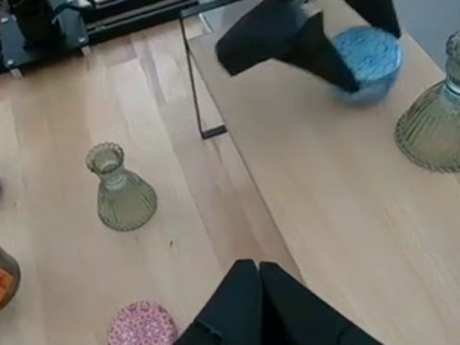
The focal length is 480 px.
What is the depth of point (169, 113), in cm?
62.9
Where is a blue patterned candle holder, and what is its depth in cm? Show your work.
Pixel: (367, 46)
Edge pixels: (367, 27), (367, 102)
Apparent span = 102 - 27 = 75 px
Actual span ≈ 6.1 cm
Distance from the camera = focal length · actual span / apparent span = 480 · 6.1 / 75 = 39.0 cm
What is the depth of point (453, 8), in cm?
190.4
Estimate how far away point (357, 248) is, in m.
0.339
